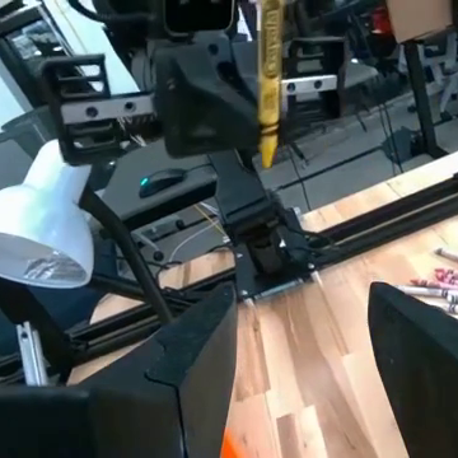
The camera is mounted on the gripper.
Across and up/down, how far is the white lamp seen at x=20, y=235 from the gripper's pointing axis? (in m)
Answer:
left 0.223, down 0.073
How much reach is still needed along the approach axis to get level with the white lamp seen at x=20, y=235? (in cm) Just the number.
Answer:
22.7
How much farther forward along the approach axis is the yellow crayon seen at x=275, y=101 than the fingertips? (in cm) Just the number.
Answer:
8.6
